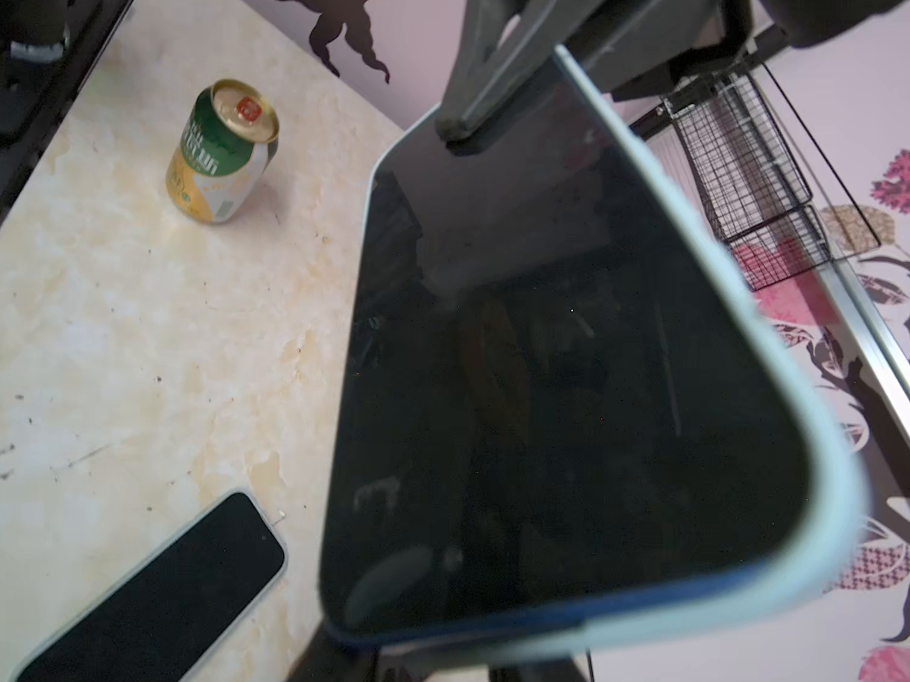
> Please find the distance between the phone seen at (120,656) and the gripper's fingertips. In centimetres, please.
28.1cm.
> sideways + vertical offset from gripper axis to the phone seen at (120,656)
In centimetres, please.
18.8cm left and 19.4cm down.
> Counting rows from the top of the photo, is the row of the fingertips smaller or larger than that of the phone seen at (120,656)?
Smaller.
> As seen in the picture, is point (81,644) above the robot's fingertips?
No.
